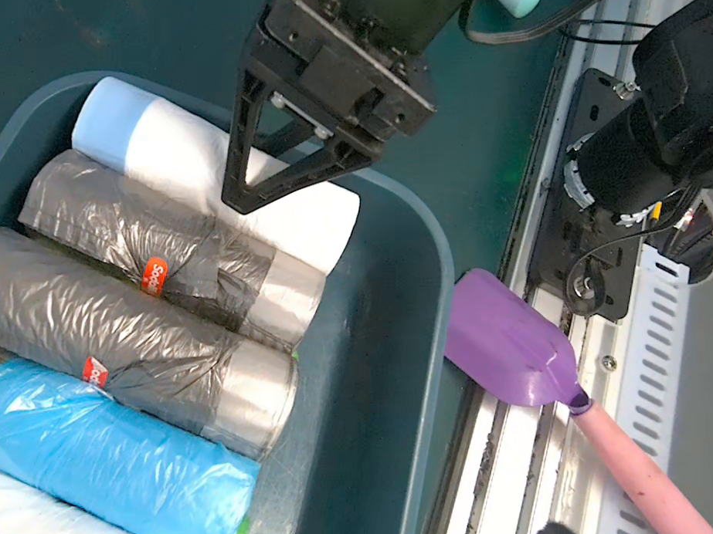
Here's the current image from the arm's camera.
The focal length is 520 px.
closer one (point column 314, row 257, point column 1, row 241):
point column 1, row 241
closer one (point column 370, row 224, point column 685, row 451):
point column 370, row 224
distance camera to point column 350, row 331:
13.5 inches
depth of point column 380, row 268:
13.7 inches
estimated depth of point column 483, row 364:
13.8 inches
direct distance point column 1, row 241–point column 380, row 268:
8.7 inches
